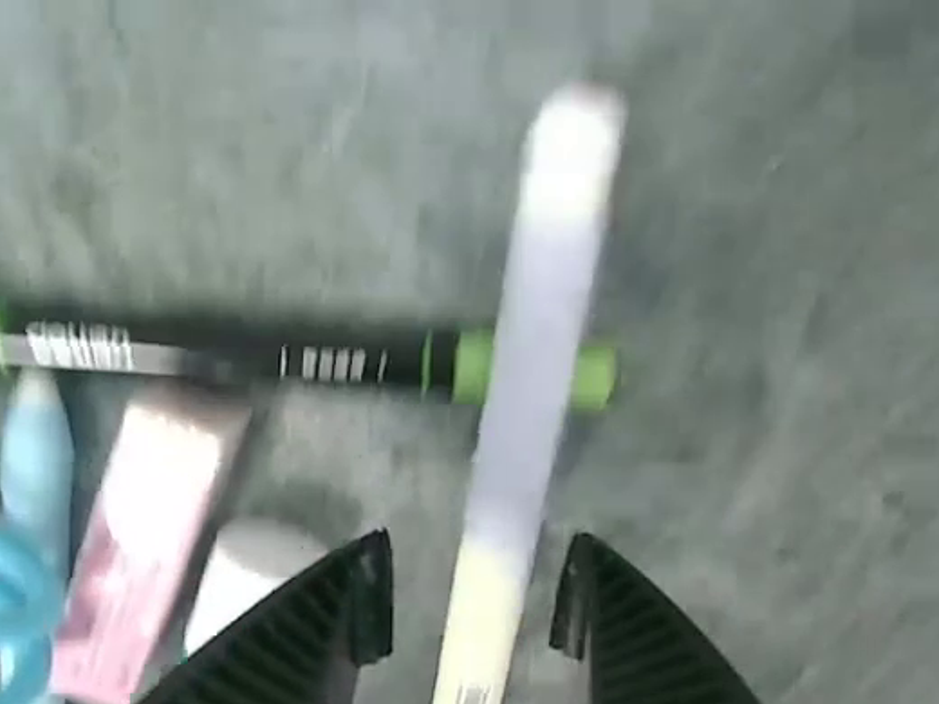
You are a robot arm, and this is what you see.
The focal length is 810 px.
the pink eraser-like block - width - 0.7 inches
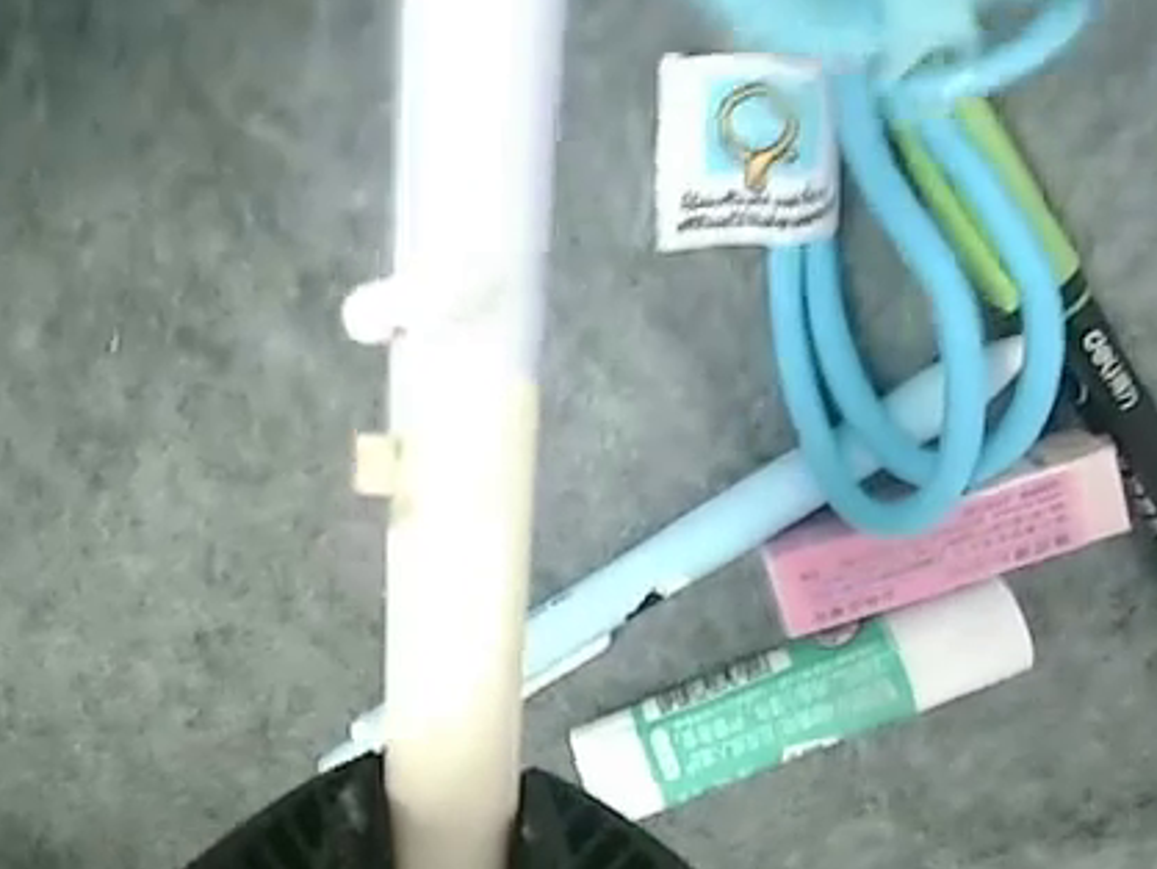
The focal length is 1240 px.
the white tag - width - 1.1 inches
